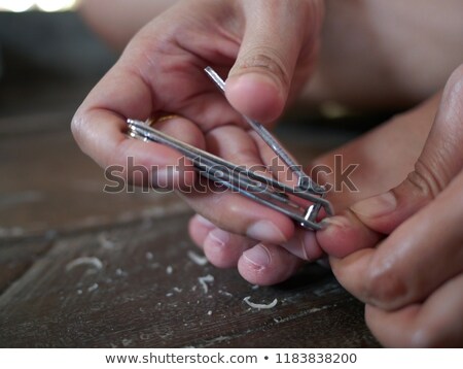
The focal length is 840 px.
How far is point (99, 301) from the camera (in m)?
0.303
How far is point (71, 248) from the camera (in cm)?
36.3
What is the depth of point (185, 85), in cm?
33.9
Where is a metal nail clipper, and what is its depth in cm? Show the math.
Pixel: (246, 178)
Edges: (129, 119), (332, 213)
Apparent size = sqrt((332 - 129)^2 + (213 - 119)^2) = 224 px
Physical size: about 7.6 cm
Depth = focal length * physical size / apparent size = 840 * 7.6 / 224 = 28.5 cm
